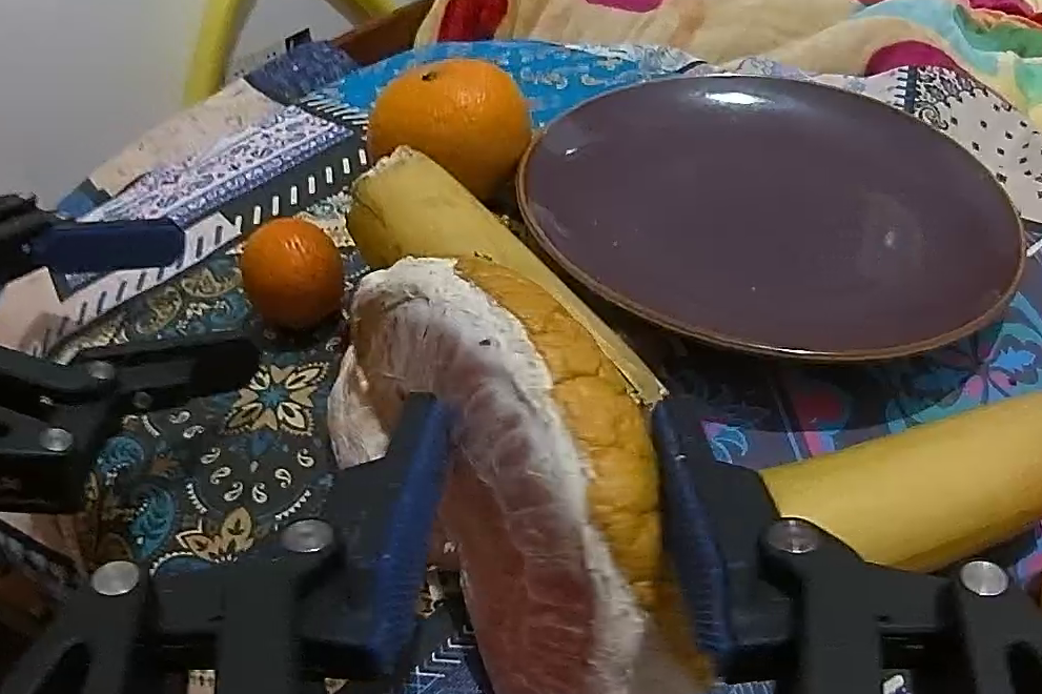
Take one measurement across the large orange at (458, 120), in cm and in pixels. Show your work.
True size ≈ 6.3 cm
Endpoints: (380, 91), (528, 147)
Size in the image = √((528 − 380)² + (147 − 91)²) = 158 px
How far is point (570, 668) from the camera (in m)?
0.09
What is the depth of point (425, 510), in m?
0.09
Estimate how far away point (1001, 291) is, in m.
0.17
